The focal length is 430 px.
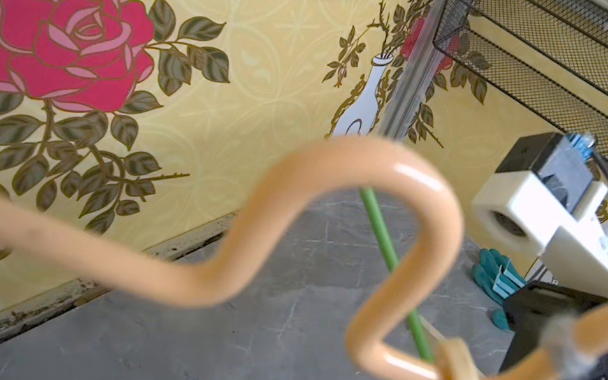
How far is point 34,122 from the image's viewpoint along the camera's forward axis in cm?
37.2

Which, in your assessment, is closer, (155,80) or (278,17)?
(155,80)

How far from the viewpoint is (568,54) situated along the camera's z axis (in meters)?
0.564

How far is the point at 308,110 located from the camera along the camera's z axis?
2.012 feet

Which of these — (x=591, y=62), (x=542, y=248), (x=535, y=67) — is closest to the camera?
(x=542, y=248)

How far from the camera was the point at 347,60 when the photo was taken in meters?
0.608

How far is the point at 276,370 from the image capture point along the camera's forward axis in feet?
1.502

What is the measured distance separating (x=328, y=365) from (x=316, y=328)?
0.044 meters

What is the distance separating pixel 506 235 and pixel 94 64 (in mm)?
346

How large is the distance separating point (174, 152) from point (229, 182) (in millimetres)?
108

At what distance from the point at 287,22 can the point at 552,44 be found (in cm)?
40.2

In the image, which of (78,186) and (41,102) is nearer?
(41,102)

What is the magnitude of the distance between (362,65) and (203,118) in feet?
0.883

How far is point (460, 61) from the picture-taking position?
0.704 meters

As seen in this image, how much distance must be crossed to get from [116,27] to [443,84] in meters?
0.553

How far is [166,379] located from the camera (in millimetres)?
429

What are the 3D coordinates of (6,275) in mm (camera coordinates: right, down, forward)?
(-246, 67, 440)

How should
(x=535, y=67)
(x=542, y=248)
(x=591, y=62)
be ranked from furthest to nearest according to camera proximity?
1. (x=535, y=67)
2. (x=591, y=62)
3. (x=542, y=248)

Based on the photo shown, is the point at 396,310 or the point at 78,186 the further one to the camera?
the point at 78,186

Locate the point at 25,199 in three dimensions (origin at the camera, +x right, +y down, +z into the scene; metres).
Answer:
(-0.216, 0.006, 0.408)

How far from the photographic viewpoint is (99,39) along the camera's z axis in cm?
36.4

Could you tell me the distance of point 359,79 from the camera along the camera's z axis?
663mm

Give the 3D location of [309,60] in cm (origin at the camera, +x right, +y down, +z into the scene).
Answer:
(1.2, -15.4, 55.0)
